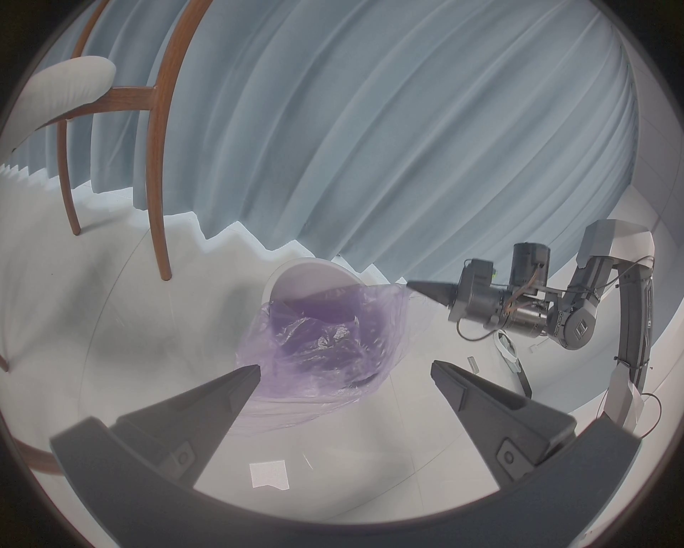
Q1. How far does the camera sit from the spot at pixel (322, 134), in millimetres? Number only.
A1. 345

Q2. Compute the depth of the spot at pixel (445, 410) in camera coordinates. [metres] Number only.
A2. 0.573

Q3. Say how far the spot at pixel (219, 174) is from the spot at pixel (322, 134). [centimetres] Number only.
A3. 24.0

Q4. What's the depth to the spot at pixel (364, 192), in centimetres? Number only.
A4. 48.3

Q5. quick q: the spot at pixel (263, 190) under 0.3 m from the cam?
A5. No

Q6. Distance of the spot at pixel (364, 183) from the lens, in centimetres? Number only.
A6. 47.5

